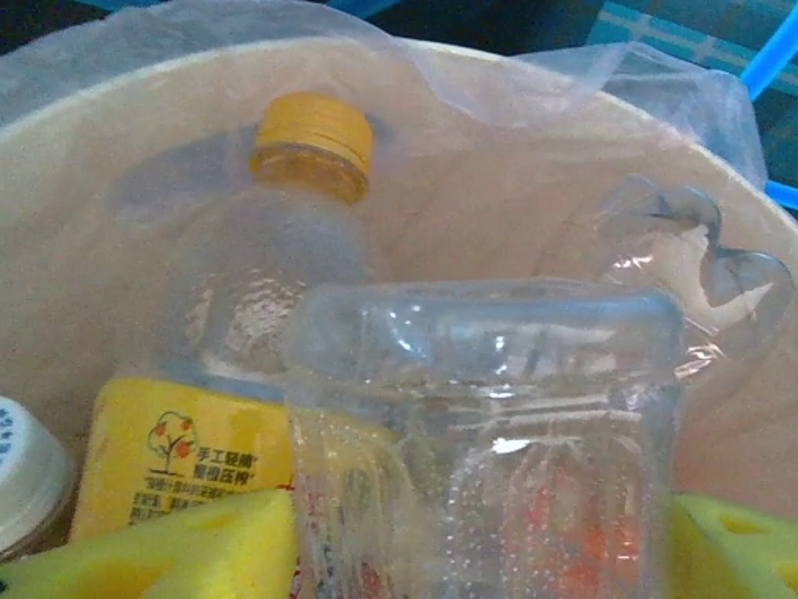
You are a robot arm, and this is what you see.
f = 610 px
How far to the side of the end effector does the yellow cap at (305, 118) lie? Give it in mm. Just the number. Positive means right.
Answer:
-43
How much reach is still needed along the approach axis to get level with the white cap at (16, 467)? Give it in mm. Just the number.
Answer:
21
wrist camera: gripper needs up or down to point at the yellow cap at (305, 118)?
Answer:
up
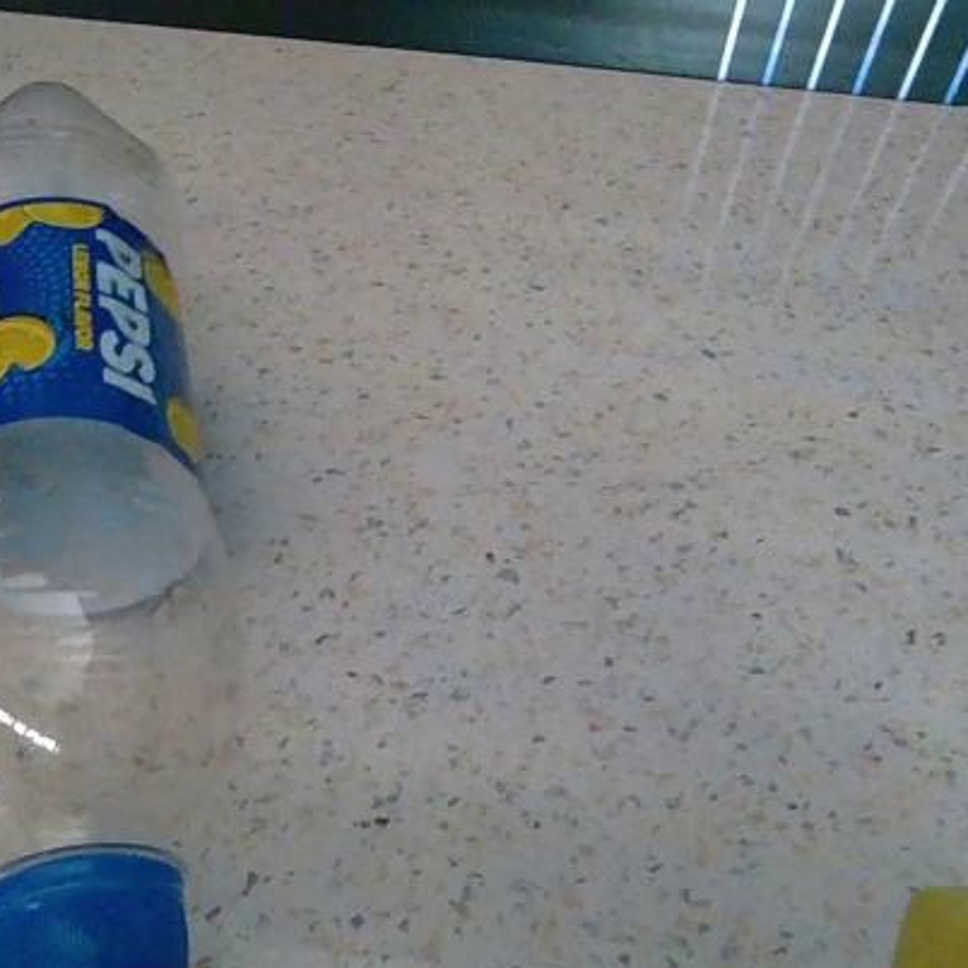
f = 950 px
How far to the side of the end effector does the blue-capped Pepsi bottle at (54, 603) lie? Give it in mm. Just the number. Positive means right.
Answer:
-60
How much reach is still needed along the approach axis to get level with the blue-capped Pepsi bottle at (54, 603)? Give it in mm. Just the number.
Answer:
69
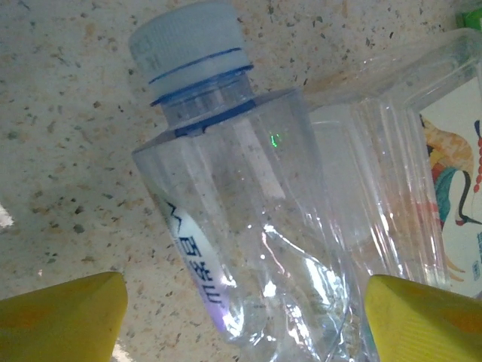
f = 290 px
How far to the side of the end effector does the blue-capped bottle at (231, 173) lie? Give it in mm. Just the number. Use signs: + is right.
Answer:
-4
